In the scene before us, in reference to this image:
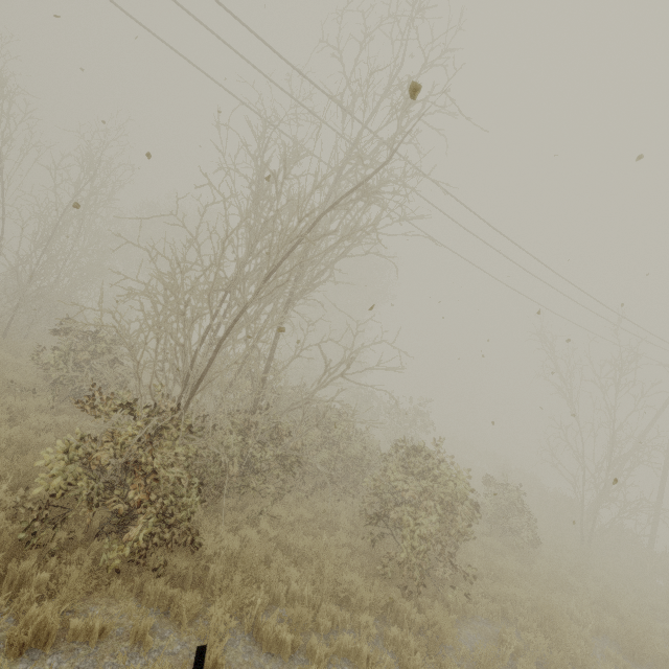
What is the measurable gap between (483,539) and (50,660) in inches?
478

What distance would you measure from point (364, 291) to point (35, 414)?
27677mm

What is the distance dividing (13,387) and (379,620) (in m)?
11.7

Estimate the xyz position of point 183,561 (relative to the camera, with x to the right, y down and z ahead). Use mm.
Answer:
(-2528, 3805, 5598)

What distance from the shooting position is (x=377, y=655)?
16.6ft

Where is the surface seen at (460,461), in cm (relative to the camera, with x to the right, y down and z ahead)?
(1088, 1097, 2889)

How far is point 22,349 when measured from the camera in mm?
13555

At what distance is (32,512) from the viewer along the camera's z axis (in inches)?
177

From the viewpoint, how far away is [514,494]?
1335cm

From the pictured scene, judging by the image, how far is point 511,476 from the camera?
25219 millimetres

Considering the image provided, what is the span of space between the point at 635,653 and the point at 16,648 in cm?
1246

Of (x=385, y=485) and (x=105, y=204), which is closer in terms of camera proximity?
(x=385, y=485)

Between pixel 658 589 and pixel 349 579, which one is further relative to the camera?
pixel 658 589

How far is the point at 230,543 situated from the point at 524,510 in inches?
440

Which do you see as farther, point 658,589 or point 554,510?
point 554,510

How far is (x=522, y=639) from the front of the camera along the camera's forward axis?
24.2 ft

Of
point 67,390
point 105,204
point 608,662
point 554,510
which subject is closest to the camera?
point 608,662

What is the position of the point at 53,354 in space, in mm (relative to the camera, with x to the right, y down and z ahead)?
(-7945, 577, 9469)

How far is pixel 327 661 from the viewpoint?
5.01 m

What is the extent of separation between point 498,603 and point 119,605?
8539 mm

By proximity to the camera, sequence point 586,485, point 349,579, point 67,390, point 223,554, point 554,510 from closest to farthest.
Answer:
1. point 223,554
2. point 349,579
3. point 67,390
4. point 554,510
5. point 586,485

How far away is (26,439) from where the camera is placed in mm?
7305

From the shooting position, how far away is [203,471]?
25.4 feet
